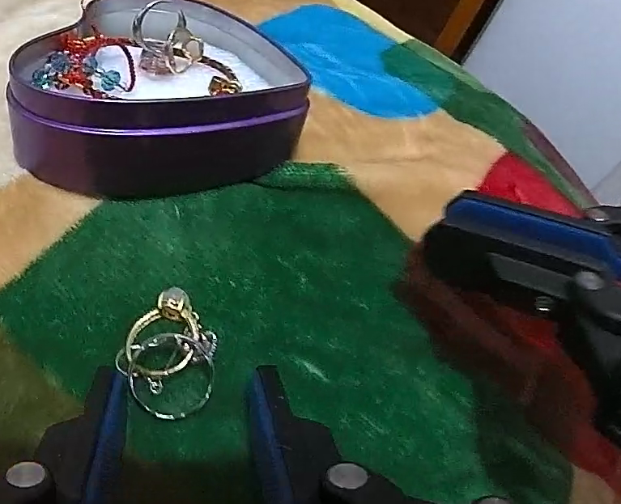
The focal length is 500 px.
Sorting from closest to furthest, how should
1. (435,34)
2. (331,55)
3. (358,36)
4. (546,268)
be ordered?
(546,268) → (331,55) → (358,36) → (435,34)

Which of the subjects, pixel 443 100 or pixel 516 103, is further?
pixel 516 103

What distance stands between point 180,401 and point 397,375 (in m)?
0.064

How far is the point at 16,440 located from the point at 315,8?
0.278 m

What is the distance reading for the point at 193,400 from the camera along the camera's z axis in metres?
0.119

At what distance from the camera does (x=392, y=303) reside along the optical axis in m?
0.161

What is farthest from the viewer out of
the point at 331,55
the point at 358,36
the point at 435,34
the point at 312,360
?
the point at 435,34

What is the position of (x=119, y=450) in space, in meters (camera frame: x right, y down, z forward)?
(-0.039, 0.042, 0.094)

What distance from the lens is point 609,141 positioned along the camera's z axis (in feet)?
3.237

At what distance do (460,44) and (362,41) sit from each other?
1.013m

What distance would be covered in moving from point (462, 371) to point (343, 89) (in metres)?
0.141

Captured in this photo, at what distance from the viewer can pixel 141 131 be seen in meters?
0.135

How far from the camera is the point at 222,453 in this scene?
0.369 feet

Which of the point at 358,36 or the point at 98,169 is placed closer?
the point at 98,169

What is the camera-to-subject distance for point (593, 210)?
140mm

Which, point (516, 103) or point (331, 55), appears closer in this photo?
point (331, 55)

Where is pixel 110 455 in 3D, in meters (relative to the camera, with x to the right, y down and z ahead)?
(-0.036, 0.039, 0.084)

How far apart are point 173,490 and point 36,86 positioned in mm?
125

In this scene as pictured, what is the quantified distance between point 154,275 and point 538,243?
0.107 metres

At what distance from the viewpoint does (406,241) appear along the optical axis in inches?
7.04

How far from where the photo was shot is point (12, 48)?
0.178 m

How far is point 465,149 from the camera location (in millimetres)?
227

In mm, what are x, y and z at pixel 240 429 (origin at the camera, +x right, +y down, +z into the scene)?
(-16, 44, 118)
